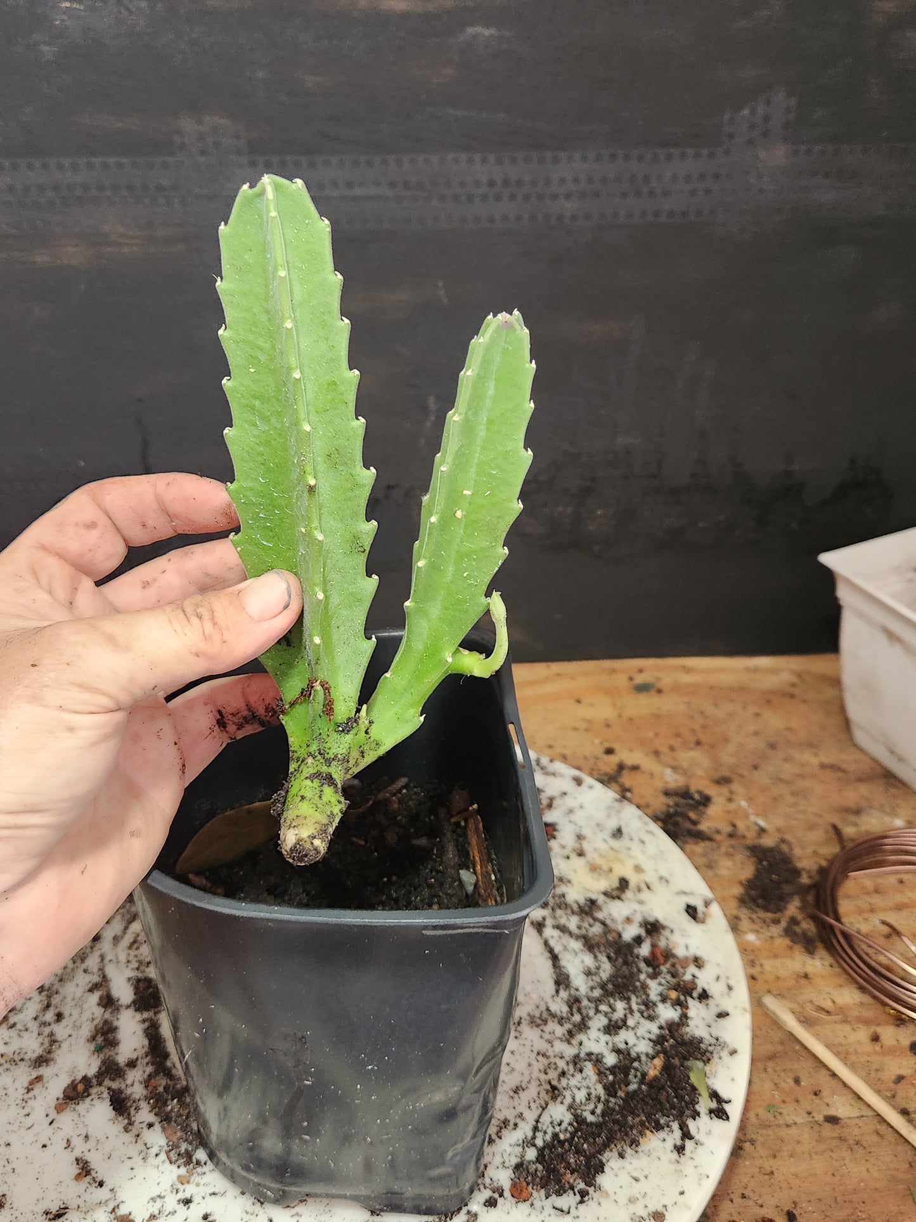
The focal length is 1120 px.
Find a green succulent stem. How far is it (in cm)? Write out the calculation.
Location: (331, 502)
Edges: (297, 180), (321, 854)
Span in pixels = √((321 - 297)² + (854 - 180)²) = 674 px
Physical span ≈ 17.3 cm
Distance from the camera = focal length × physical span / span in pixels = 1120 × 17.3 / 674 = 28.7 cm
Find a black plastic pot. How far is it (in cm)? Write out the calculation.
Location: (355, 984)
Edges: (283, 1199), (468, 642)
Span in pixels = √((468 - 283)² + (1199 - 642)²) = 587 px
Physical span ≈ 15.8 cm
Distance from the camera = focal length × physical span / span in pixels = 1120 × 15.8 / 587 = 30.1 cm
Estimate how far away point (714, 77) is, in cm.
42.9
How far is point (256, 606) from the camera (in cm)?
27.8
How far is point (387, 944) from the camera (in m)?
0.27
